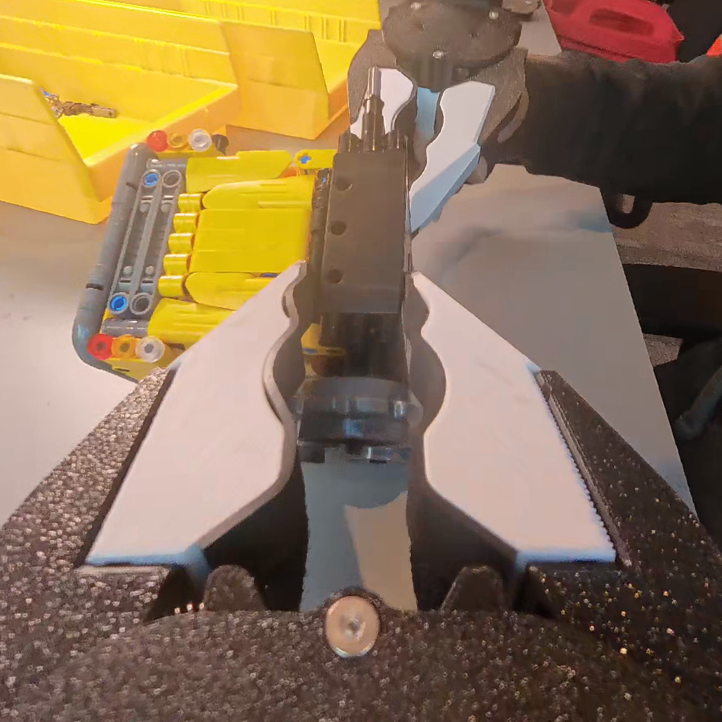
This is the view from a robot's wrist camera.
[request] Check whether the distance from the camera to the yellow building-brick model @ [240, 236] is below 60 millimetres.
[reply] No.
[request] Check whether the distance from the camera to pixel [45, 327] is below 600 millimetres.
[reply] Yes.
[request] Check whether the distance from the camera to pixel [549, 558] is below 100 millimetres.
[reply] Yes.
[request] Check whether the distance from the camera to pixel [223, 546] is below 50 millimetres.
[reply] No.
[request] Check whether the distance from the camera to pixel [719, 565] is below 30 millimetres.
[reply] No.
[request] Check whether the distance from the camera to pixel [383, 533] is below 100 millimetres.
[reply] No.
